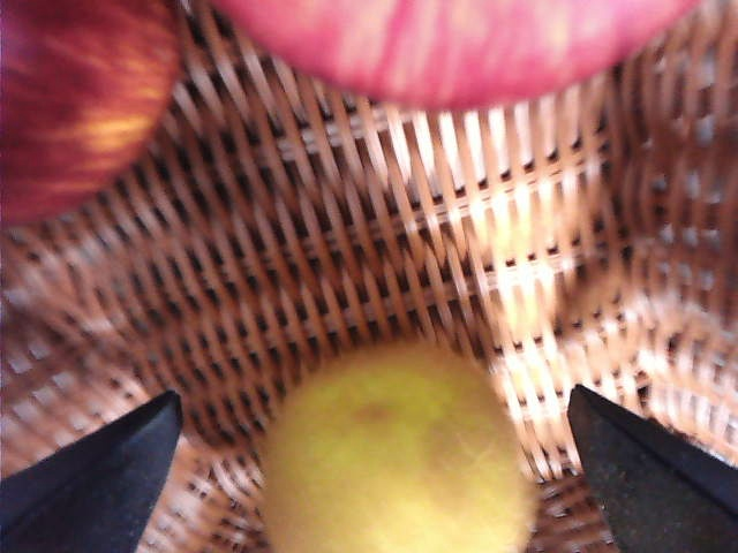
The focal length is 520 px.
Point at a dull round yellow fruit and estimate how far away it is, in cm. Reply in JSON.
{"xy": [398, 462], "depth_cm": 9.4}
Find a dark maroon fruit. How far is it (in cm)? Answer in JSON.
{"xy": [69, 97], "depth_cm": 6.8}
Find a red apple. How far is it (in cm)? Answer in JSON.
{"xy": [461, 39], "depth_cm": 4.8}
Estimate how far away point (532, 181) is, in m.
0.118
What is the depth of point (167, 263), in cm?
13.0
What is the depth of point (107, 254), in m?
0.129
